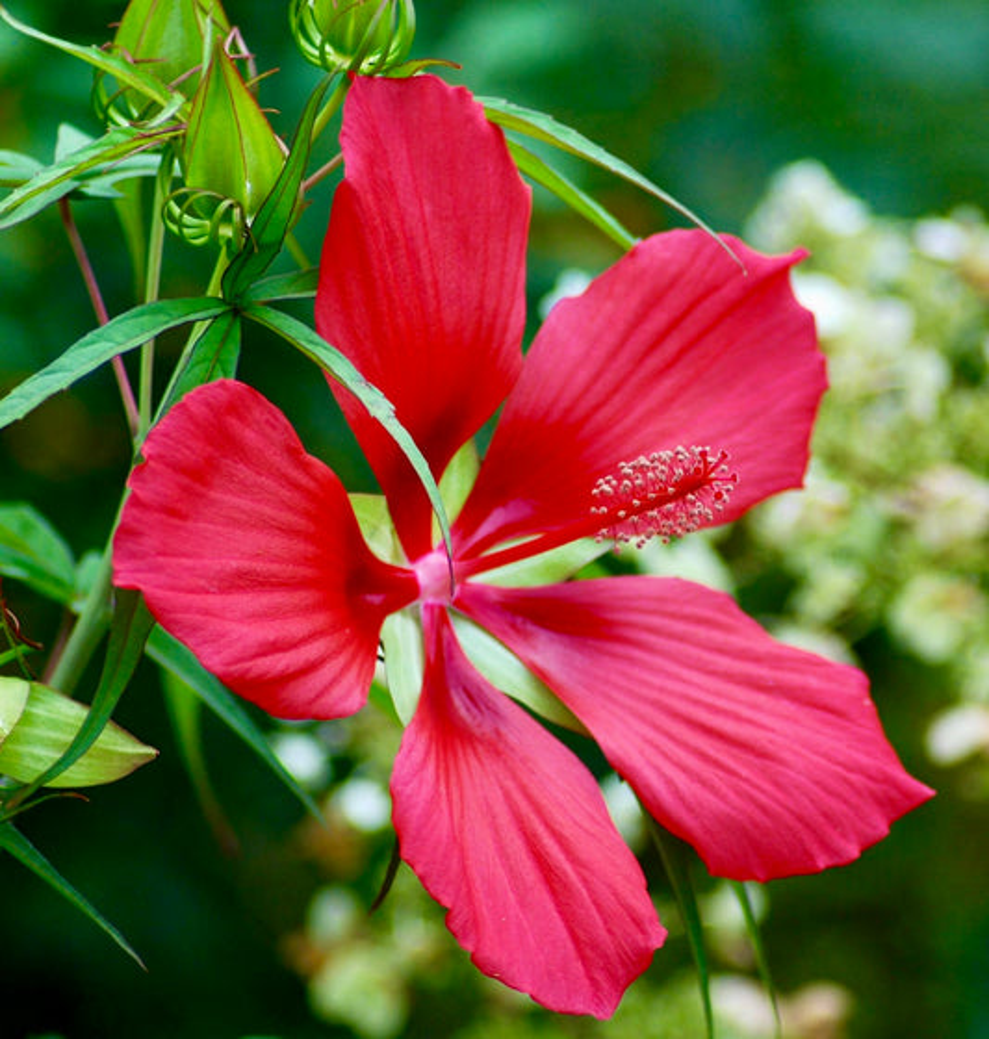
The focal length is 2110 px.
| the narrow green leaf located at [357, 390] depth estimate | 33.0 cm |
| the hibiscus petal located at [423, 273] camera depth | 37.9 cm |
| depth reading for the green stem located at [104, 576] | 37.8 cm |
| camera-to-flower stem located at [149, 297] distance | 38.1 cm |
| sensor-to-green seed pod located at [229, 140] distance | 34.4 cm |
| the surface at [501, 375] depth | 40.7 cm |
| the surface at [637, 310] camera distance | 41.1 cm |
